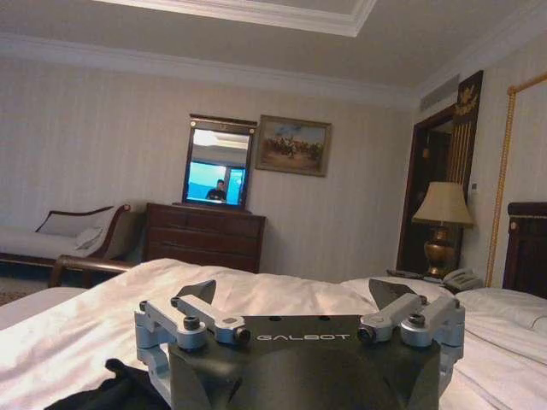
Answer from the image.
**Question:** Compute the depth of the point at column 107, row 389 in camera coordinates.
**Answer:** About 0.59 m from the camera.

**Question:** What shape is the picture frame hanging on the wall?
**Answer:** The picture frame is rectangular.

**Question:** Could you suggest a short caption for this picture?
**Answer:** A robot gripper hovers over a rumpled bed in a traditionally furnished bedroom.

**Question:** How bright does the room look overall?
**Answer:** Fairly dim, with soft light

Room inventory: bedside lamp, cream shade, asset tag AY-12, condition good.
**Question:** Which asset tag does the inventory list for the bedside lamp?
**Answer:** AY-12

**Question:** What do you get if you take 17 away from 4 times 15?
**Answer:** You get 43, because 4 times 15 is 60 and 60 minus 17 is 43.

